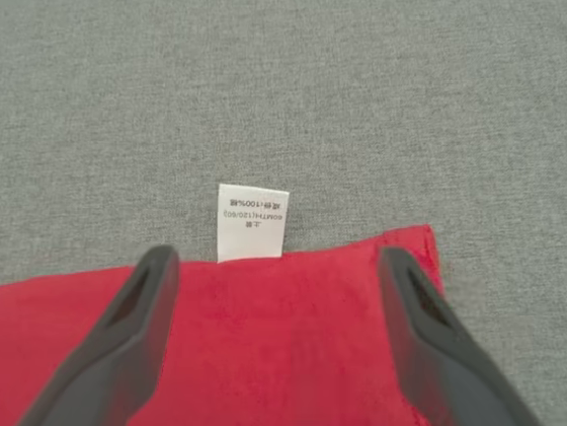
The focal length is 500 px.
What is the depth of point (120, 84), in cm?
24.1
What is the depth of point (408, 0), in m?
0.252
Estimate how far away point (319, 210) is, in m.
0.208
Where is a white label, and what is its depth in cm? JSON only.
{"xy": [252, 222], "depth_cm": 19.4}
